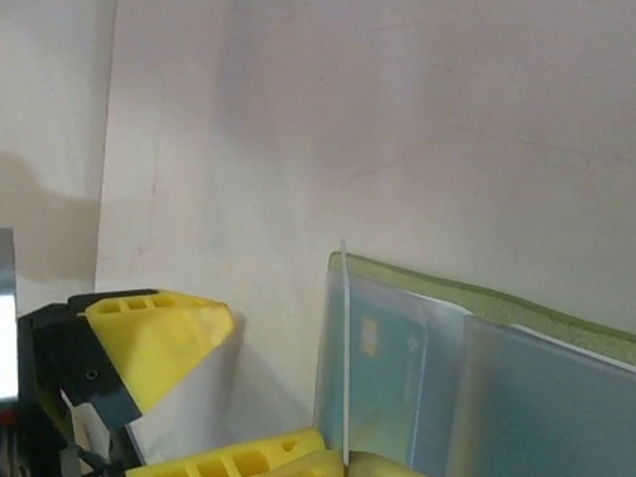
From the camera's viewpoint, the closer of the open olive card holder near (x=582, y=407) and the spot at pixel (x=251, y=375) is the open olive card holder near (x=582, y=407).
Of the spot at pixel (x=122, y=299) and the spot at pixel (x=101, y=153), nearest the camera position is the spot at pixel (x=122, y=299).
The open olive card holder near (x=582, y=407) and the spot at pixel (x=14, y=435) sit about seventeen centimetres from each other.
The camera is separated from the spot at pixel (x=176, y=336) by twenty-seven centimetres.
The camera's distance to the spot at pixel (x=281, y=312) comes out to twenty-five centimetres.
